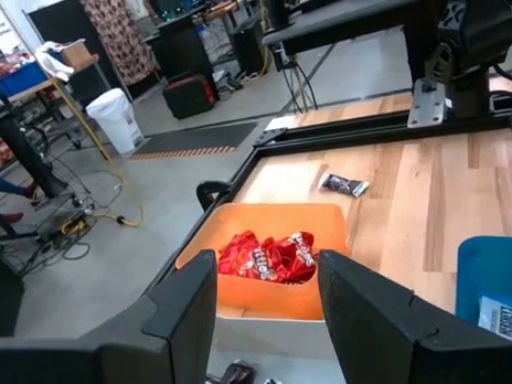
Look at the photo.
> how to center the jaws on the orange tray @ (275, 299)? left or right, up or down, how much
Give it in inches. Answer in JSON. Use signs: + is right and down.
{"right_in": 1.2, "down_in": 6.4}
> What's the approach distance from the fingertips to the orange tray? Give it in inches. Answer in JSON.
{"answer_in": 8.4}
